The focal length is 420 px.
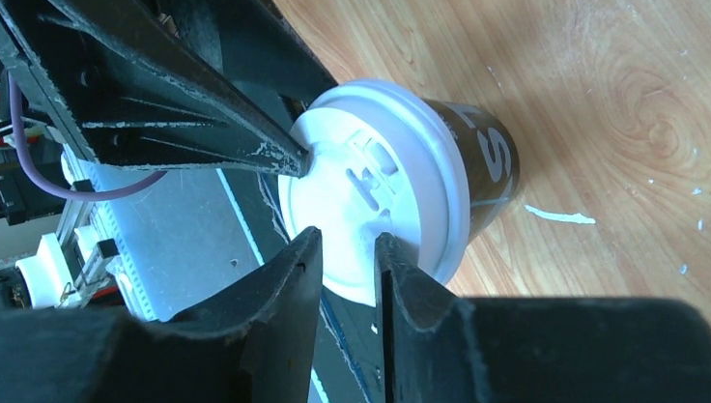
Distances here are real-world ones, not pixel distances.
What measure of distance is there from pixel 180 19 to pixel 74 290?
859mm

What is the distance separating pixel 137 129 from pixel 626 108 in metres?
0.205

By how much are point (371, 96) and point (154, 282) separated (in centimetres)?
56.6

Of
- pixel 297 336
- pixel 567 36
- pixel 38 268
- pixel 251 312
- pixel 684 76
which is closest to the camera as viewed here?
pixel 251 312

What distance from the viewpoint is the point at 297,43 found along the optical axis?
0.174m

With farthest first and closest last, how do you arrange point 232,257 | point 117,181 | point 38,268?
point 38,268, point 117,181, point 232,257

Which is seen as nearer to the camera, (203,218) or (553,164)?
(553,164)

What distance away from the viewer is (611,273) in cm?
19.6

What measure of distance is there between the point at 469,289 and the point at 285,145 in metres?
0.154

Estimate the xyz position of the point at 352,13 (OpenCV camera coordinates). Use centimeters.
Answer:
(-0.2, -12.1, 26.2)

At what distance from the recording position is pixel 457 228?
0.136m

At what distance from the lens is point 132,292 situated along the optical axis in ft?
2.200

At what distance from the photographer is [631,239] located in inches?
7.37

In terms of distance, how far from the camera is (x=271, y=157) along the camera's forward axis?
163 millimetres

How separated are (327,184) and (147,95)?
7.2cm

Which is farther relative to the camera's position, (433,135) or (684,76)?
(684,76)

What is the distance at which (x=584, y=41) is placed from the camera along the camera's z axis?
180mm

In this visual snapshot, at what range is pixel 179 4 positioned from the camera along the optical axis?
17.0cm

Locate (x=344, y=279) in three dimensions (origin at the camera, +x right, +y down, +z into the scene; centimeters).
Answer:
(-0.4, 3.1, 16.5)

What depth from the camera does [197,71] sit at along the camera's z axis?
13.7 centimetres

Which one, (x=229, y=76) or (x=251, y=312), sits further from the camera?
(x=229, y=76)

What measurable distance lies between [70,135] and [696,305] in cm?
26.2

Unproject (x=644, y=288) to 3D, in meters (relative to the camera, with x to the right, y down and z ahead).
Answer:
(0.133, 0.040, 0.188)
